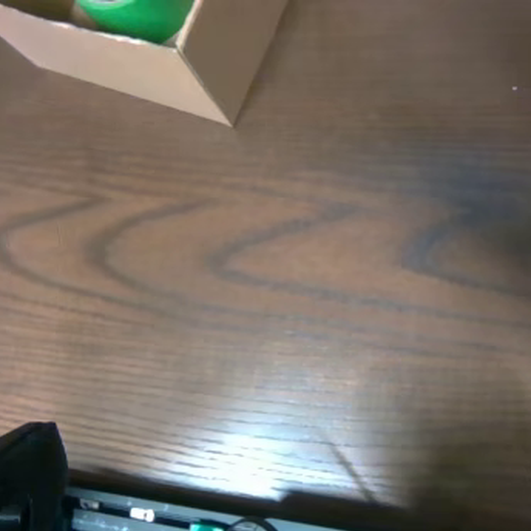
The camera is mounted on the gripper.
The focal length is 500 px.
* **lateral gap to the box at column 190, row 76:** 68 millimeters to the left
* **left/right shift for the green roll at column 136, row 23:** 114 millimeters to the left
* **end effector to the box at column 190, row 76 axial:** 261 millimeters
